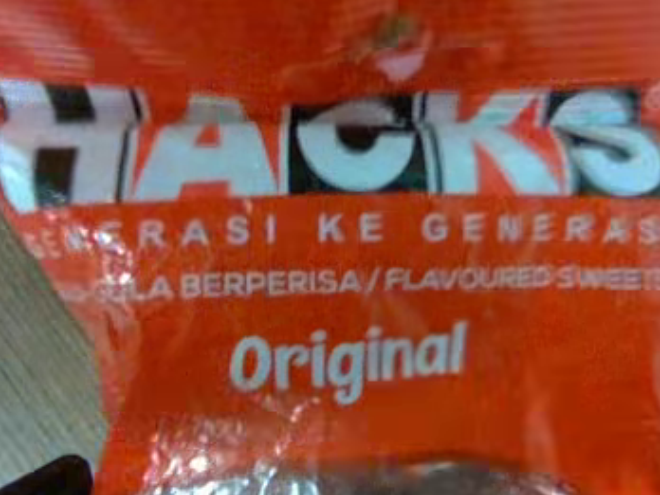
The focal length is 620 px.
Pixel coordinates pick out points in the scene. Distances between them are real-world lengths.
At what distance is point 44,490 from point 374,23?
0.08 meters

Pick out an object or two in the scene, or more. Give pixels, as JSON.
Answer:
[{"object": "red sweet packet", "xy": [399, 306]}]

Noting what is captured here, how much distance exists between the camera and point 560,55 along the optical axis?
3.96 inches

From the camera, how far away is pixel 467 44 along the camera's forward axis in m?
0.10

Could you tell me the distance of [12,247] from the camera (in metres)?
0.11

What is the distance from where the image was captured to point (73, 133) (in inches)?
3.99

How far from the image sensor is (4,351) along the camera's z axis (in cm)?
11.3

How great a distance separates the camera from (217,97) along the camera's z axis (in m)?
0.10

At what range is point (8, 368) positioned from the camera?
114mm

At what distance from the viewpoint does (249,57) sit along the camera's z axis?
102mm

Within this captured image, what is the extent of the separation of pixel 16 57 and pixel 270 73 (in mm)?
40

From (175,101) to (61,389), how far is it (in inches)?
2.17

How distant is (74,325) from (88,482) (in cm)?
2.8

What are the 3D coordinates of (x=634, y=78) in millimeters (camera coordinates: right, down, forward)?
(52, -29, 100)

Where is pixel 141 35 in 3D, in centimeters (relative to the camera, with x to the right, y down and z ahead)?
(-3.0, -3.4, 10.2)
